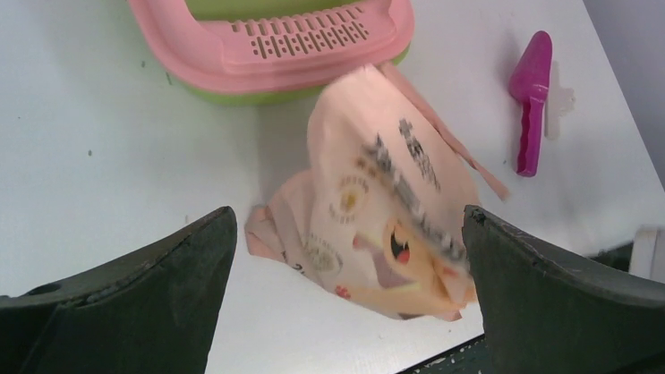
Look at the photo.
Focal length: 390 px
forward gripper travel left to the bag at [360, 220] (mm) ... 89
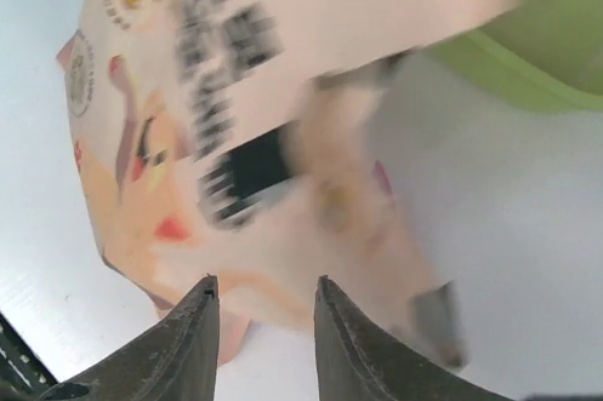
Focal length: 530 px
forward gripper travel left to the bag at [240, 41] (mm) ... 85
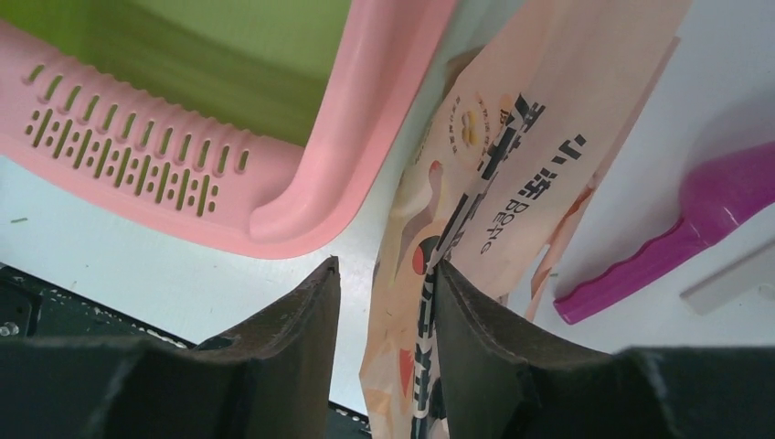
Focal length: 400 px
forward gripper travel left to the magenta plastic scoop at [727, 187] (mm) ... 93
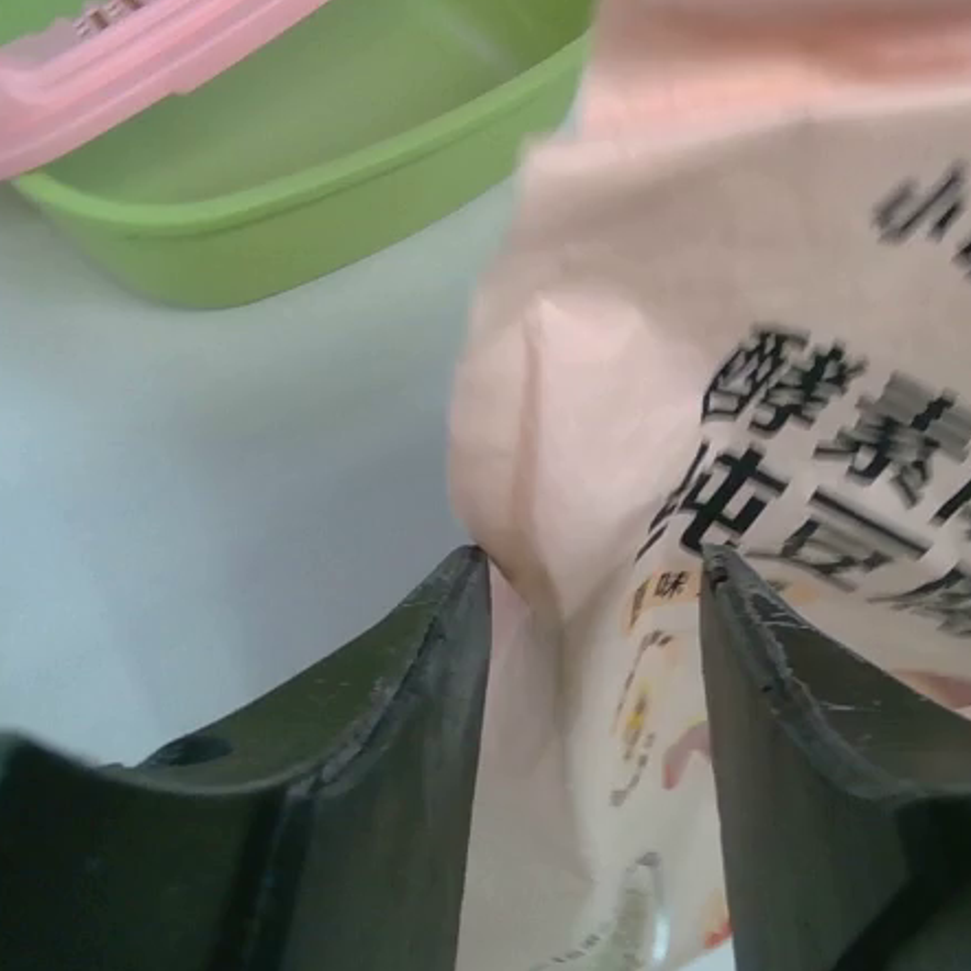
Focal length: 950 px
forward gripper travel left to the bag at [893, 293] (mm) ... 30
